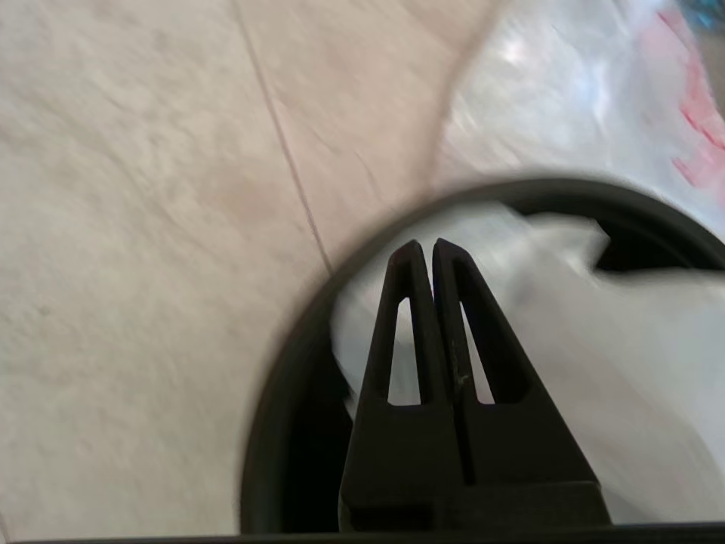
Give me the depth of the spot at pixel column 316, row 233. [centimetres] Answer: ~44.8 centimetres.
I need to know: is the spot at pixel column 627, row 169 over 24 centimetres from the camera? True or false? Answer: True.
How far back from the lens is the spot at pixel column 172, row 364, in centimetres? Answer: ~42.0 centimetres.
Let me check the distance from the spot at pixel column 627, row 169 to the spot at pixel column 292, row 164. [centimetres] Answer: ~29.2 centimetres.
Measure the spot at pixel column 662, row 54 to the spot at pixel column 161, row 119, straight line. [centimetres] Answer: ~43.8 centimetres.
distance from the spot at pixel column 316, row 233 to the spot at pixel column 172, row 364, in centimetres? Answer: ~16.6 centimetres.
